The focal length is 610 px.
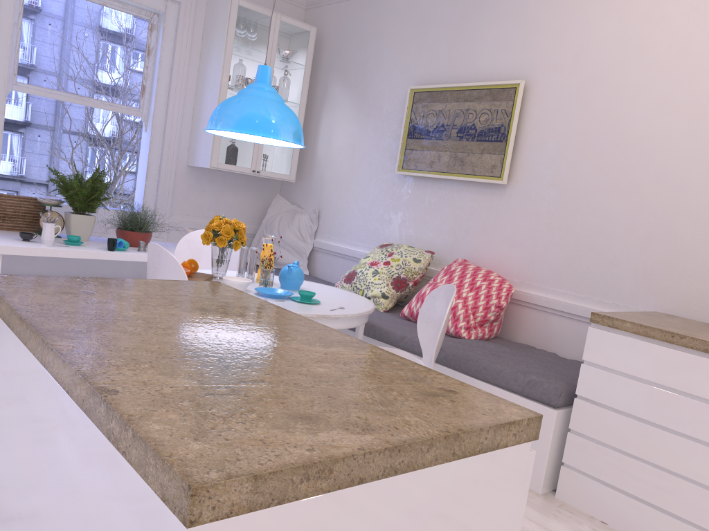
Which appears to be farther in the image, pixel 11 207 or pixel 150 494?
pixel 11 207

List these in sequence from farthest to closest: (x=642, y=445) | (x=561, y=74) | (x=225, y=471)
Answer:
(x=561, y=74)
(x=642, y=445)
(x=225, y=471)

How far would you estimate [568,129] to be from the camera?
11.5 ft

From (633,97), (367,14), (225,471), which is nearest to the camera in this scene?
(225,471)

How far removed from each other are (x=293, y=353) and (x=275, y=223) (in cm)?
422

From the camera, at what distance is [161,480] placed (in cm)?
68

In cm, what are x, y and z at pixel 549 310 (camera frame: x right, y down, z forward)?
(112, 26, 354)

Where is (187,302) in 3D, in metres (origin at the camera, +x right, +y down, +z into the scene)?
(-0.42, 0.09, 1.53)

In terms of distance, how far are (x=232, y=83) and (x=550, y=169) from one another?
2.55m

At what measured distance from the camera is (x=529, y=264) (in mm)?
3668

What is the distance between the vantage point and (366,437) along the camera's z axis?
32.7 inches

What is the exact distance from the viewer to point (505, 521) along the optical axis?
104 centimetres

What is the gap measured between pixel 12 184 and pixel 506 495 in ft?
25.1

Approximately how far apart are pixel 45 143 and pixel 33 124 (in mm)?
244

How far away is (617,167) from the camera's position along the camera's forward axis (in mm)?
3289

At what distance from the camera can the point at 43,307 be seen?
49.8 inches

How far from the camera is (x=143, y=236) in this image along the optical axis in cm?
416

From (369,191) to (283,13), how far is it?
1895 mm

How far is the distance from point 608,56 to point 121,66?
349 cm

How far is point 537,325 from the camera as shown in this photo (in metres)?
3.61

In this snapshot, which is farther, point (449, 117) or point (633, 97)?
point (449, 117)

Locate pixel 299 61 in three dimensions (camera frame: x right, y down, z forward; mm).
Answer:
(-458, -1698, 5112)

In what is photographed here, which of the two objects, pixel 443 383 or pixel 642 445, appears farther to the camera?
pixel 642 445
